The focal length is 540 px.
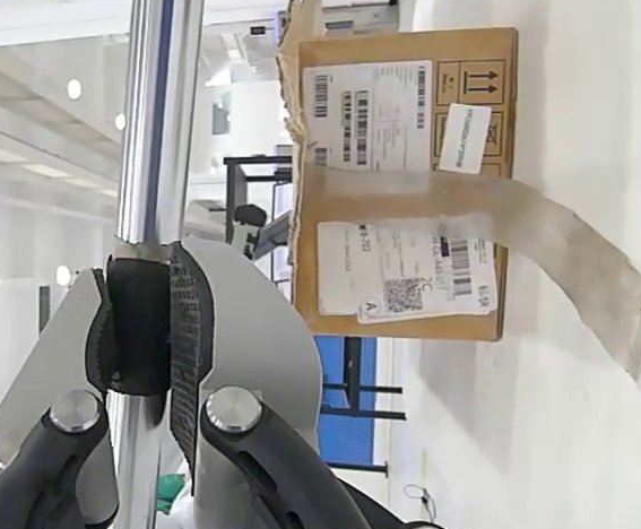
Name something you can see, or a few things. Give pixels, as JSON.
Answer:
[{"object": "metal rod", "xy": [164, 28]}]

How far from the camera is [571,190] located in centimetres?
34.9

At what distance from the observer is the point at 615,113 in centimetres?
29.7

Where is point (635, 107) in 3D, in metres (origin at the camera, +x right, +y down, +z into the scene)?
(0.144, -0.071, 0.281)

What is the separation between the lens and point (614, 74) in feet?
0.977

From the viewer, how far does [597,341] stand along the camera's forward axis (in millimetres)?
319

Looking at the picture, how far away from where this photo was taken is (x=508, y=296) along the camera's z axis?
1.495ft

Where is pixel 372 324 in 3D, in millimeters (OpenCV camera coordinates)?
(36, 54, 464)

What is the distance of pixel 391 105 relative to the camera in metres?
0.433

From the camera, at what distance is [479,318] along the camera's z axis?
46.3cm

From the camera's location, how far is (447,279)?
456 mm
